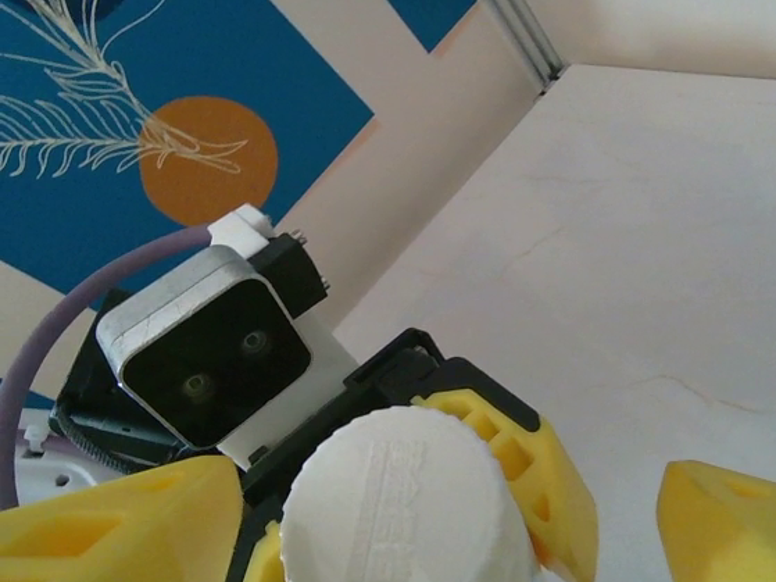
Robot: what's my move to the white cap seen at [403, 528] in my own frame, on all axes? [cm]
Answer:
Left by 0.7 centimeters, down by 0.1 centimeters, back by 0.8 centimeters
